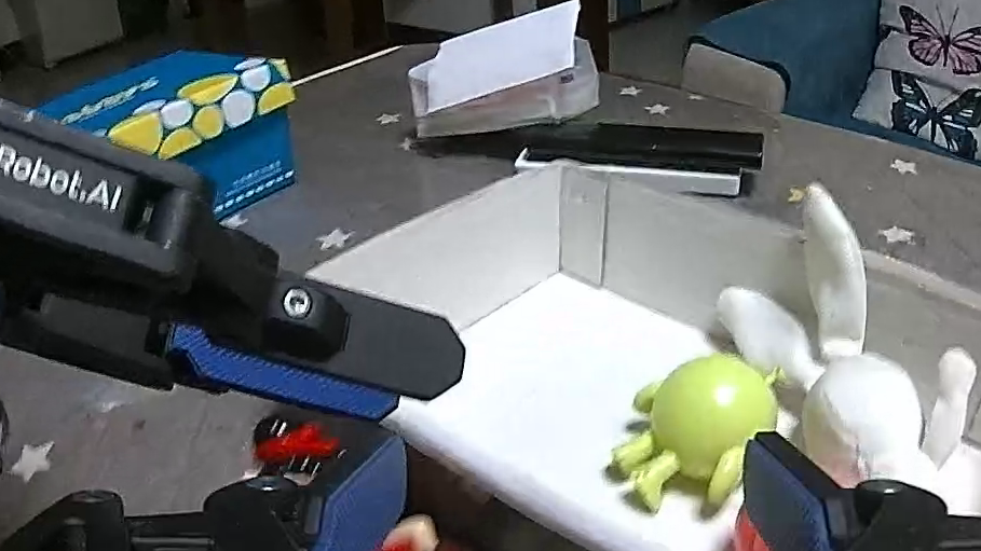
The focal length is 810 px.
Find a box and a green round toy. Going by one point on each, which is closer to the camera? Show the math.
Box: pixel (209, 110), depth ≈ 49.5 cm
Green round toy: pixel (708, 408), depth ≈ 29.5 cm
Comparison: 29.5 < 49.5
Answer: green round toy
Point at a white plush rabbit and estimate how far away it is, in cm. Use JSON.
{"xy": [863, 408], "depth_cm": 28.4}
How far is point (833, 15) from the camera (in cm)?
152.1
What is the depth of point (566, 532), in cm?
21.3
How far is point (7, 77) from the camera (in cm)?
359.0
